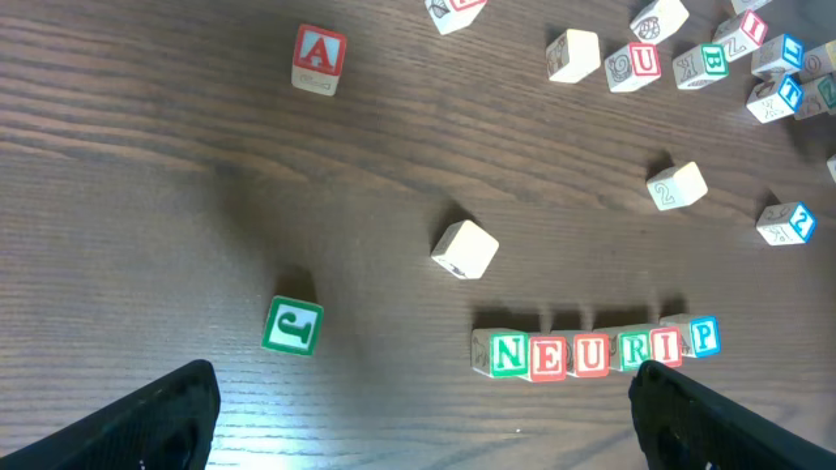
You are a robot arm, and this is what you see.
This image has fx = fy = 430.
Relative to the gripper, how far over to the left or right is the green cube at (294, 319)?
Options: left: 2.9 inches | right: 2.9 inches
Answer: left: 2.9 inches
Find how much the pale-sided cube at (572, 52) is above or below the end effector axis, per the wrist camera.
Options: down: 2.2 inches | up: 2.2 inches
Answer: up: 2.2 inches
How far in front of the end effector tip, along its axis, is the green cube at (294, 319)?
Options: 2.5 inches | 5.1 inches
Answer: 5.1 inches
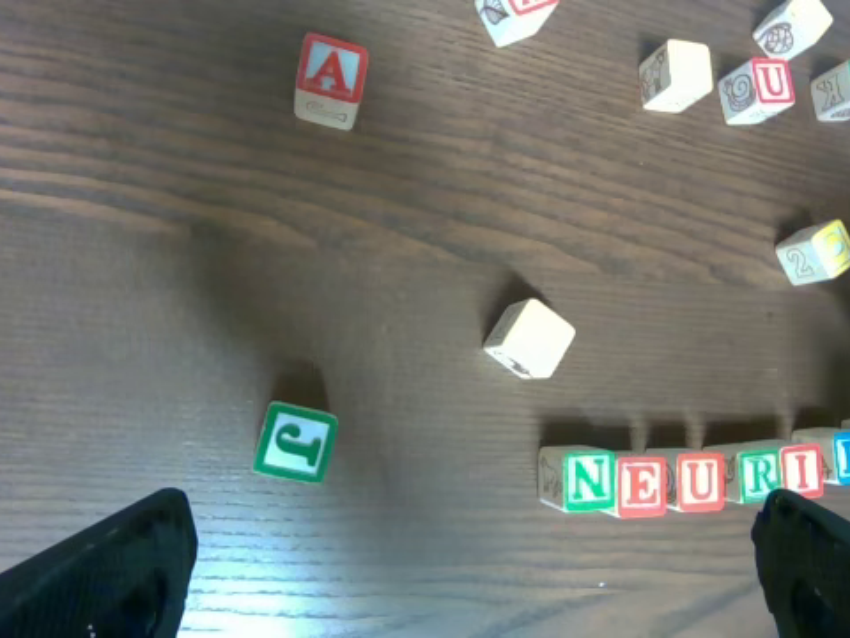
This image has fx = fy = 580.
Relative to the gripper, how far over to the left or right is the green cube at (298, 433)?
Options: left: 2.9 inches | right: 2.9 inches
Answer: left: 2.9 inches
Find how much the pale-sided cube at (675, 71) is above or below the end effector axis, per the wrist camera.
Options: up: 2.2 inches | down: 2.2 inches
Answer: up: 2.2 inches
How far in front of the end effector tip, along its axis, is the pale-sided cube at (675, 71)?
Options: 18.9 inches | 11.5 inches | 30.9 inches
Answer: 11.5 inches
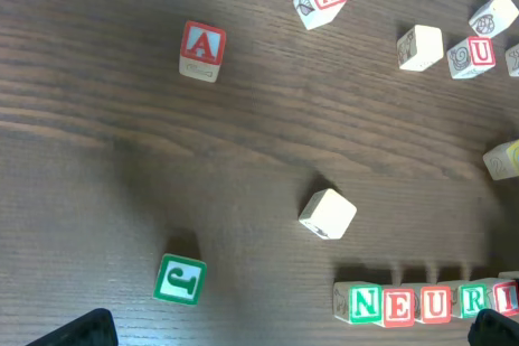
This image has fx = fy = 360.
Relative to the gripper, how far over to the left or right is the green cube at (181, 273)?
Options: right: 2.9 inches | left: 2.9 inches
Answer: left: 2.9 inches
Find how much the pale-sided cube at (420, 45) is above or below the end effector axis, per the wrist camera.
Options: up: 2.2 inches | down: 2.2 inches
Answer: up: 2.2 inches
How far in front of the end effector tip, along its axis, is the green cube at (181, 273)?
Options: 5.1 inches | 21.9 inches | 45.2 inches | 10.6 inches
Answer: 5.1 inches
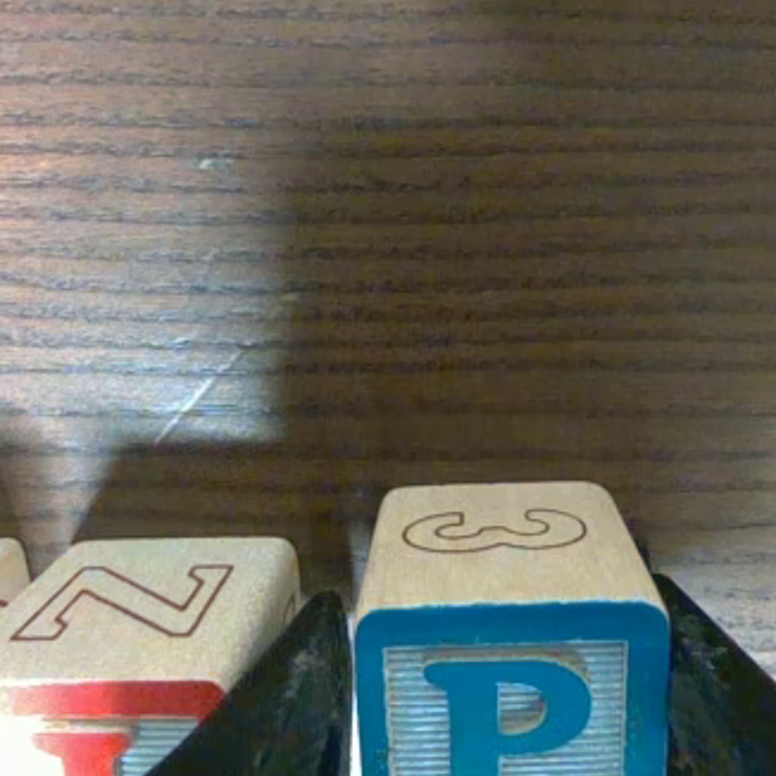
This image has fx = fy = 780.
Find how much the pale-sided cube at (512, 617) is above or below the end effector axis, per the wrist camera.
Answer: up: 0.8 inches
